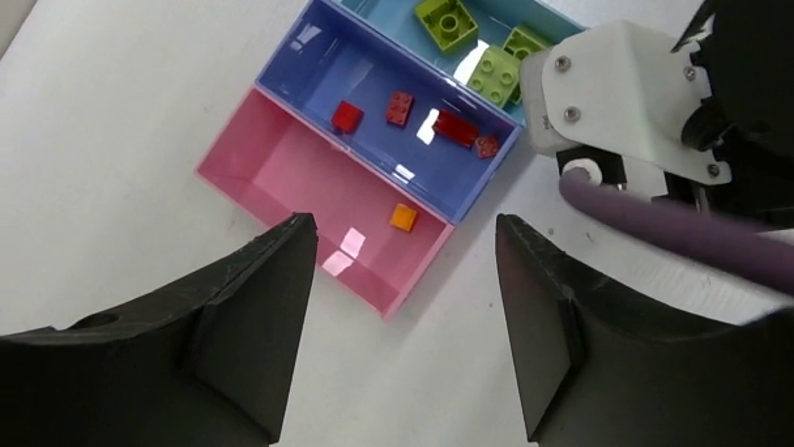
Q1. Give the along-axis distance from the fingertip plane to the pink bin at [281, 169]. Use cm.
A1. 17.6 cm

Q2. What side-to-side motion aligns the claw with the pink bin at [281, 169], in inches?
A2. 4.1 in left

